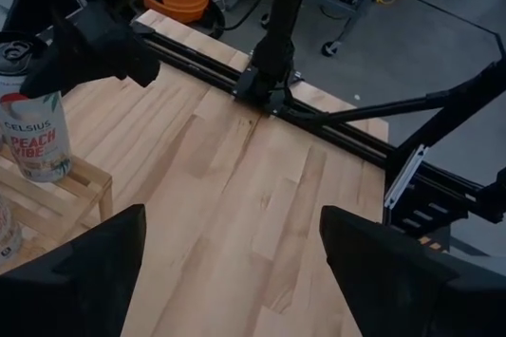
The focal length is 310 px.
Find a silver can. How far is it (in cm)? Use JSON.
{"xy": [7, 51], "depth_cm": 23.8}
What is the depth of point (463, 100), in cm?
56.3
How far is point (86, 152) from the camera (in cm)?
58.4
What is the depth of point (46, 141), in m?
0.287
